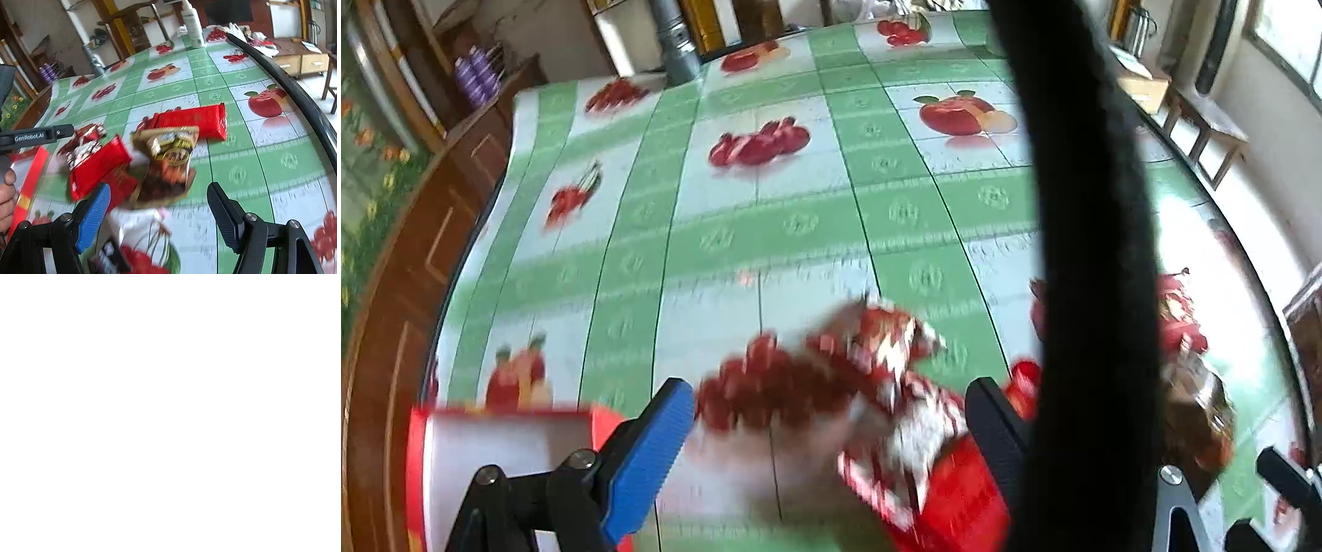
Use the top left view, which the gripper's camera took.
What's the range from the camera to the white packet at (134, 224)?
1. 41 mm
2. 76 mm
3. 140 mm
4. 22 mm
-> 3
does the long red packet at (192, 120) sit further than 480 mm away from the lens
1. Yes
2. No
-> 2
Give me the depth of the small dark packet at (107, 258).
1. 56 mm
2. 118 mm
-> 2
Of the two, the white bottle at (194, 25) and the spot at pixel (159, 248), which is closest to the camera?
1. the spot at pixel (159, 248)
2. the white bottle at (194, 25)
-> 1
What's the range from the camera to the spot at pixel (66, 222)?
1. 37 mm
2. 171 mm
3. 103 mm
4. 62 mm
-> 4
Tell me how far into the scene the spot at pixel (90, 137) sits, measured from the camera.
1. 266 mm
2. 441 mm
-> 1
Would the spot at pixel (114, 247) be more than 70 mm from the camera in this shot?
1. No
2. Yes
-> 2
